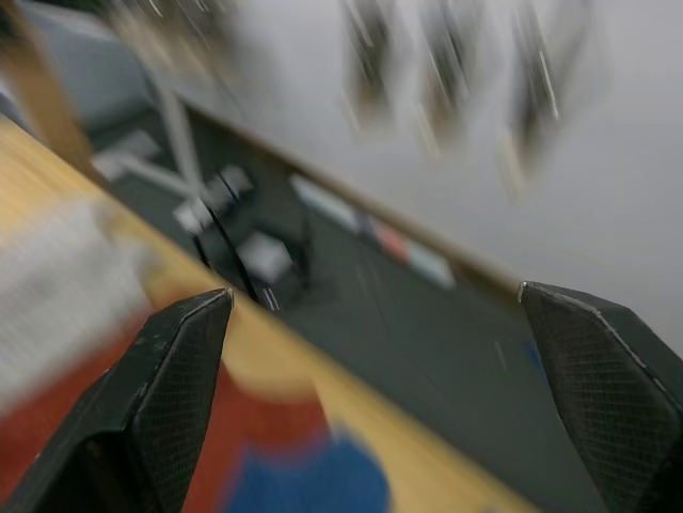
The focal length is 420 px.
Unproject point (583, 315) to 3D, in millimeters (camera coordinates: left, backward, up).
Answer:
(-45, -78, -12)

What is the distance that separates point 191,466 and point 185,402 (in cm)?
1.4

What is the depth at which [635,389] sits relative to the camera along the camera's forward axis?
6.4 cm

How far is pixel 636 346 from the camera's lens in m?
0.07

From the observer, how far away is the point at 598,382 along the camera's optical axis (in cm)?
7.4

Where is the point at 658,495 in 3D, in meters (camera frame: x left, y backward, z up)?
(-0.047, -0.062, -0.036)

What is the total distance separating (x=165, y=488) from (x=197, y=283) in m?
0.33

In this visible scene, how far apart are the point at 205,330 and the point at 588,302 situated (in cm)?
7.6

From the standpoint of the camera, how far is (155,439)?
0.207ft

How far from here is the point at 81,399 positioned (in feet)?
0.21

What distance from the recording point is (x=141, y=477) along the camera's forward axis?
0.06 meters

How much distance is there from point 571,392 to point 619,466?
16 millimetres

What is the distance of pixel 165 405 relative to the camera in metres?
0.07

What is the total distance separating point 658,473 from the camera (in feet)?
0.20

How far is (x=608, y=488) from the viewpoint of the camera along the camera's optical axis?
2.81 inches

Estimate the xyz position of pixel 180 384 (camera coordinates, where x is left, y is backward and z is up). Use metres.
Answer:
(0.028, -0.072, -0.023)
